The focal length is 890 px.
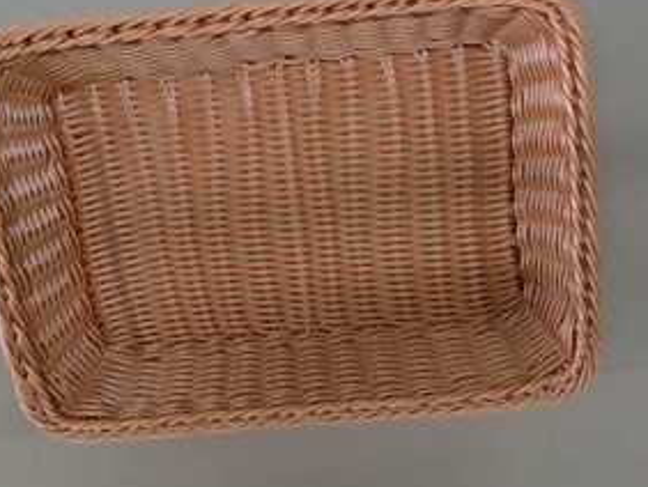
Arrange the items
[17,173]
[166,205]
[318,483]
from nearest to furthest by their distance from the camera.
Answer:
[17,173]
[166,205]
[318,483]

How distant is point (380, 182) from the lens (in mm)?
542

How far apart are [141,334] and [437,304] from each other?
18.9 centimetres

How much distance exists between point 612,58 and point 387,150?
144mm

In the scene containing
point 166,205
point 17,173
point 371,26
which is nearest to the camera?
point 371,26

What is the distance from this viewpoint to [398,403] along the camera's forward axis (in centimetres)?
51.5

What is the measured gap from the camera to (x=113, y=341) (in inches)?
22.68

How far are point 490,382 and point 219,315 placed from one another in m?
0.174

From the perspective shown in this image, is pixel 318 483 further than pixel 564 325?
Yes

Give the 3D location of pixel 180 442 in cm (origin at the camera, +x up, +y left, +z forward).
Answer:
(-13.0, 9.4, 59.5)

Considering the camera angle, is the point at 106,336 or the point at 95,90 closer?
the point at 95,90

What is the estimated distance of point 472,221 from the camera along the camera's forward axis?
21.52 inches

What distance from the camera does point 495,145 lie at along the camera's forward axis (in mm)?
533

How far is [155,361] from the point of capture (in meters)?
0.568

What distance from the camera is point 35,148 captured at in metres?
0.523

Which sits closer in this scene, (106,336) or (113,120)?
(113,120)

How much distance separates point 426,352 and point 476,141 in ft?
0.434

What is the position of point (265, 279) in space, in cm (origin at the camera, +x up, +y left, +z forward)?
(-2.2, 3.6, 56.1)

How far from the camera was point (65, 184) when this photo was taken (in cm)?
54.5

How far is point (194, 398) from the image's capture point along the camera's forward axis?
536 mm

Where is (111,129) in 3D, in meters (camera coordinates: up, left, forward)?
(0.069, 0.128, 0.538)

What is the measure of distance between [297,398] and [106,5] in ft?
0.841

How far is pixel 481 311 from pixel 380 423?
0.329ft
